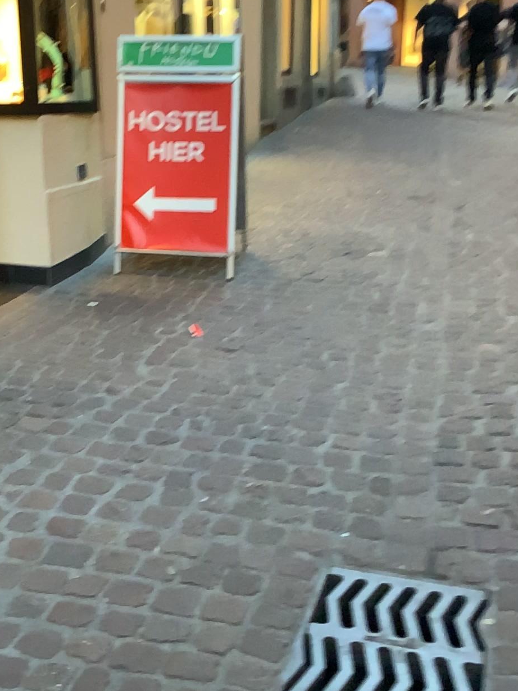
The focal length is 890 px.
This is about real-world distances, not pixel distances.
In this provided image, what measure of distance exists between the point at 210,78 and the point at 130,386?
1969 mm

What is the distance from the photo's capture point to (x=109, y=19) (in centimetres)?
451

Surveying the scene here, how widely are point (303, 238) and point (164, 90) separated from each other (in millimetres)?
1131

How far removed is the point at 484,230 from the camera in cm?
501

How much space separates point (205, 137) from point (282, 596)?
2881 mm

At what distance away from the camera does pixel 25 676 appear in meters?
1.72

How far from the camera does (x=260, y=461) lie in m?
2.58

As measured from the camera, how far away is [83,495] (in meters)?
2.37

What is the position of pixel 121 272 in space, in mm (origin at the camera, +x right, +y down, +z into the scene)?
(-679, -363, 4392)

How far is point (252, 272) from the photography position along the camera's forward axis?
438cm

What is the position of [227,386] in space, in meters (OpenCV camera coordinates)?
(-0.11, 0.14, 3.07)

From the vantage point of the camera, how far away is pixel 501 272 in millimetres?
4268

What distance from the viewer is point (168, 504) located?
2.35 m

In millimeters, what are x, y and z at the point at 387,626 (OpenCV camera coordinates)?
(266, 582, 1925)

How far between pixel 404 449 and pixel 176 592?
0.92 m

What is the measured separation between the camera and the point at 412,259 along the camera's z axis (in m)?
4.52

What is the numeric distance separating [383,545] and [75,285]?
8.02 ft
